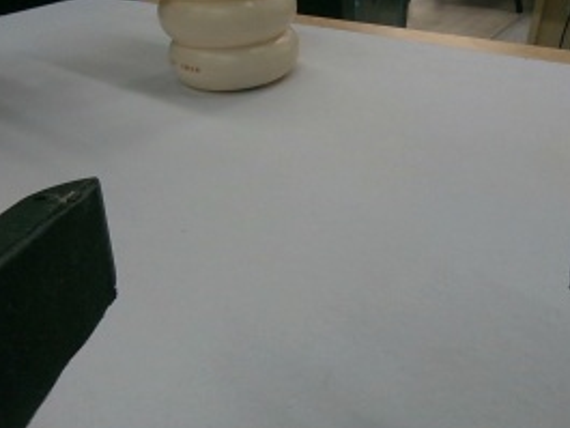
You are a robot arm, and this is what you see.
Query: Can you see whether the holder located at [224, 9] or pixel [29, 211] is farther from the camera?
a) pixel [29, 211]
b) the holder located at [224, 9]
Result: b)
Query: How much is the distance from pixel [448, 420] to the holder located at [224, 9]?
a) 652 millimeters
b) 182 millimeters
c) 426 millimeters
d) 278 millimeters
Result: d)
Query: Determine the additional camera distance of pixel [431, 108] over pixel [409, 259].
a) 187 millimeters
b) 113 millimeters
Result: b)
